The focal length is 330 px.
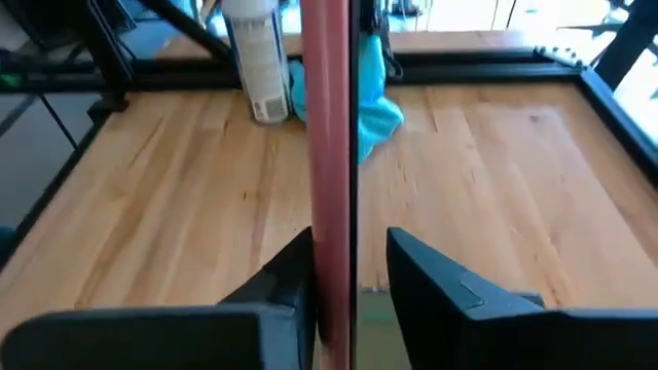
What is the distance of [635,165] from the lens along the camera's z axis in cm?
40.6

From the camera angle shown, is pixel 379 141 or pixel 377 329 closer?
pixel 377 329

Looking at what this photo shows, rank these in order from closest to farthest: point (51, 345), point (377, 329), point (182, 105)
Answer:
point (51, 345) < point (377, 329) < point (182, 105)

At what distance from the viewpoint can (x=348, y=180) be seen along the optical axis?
7.3cm

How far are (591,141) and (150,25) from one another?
256.6 centimetres

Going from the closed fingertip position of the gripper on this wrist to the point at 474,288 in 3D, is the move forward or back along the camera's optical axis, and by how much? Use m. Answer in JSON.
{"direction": "back", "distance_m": 0.044}

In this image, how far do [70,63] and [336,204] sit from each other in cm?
69.5

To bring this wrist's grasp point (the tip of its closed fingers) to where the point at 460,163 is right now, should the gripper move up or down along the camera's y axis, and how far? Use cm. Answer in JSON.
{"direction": "up", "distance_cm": 4.5}

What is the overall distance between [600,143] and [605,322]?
0.52 m

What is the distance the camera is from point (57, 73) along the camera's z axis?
1.861 feet

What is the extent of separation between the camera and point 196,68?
1.845 ft

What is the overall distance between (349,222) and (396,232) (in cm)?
2.7

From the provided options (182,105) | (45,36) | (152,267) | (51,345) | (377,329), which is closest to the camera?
(51,345)

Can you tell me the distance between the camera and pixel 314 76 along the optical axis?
0.212 ft

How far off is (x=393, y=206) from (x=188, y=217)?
0.24 metres

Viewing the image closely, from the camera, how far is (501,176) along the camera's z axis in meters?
0.41

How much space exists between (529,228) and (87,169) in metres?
0.55

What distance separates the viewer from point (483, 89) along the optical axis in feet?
1.70

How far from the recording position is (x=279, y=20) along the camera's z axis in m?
0.40

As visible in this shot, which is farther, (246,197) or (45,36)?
(45,36)

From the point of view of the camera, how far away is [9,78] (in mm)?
561

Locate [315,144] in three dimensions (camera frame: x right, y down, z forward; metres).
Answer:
(-0.003, -0.009, 0.070)

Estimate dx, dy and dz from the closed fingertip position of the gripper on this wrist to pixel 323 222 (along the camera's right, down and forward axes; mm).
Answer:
(-12, -10, -34)

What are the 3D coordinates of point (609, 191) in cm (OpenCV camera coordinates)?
(32.8, 0.8, 38.4)

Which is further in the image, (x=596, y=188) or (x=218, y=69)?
(x=218, y=69)

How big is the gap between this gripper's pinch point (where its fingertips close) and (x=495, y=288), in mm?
49

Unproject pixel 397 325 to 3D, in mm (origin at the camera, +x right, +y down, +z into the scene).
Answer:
(57, 117, 276)
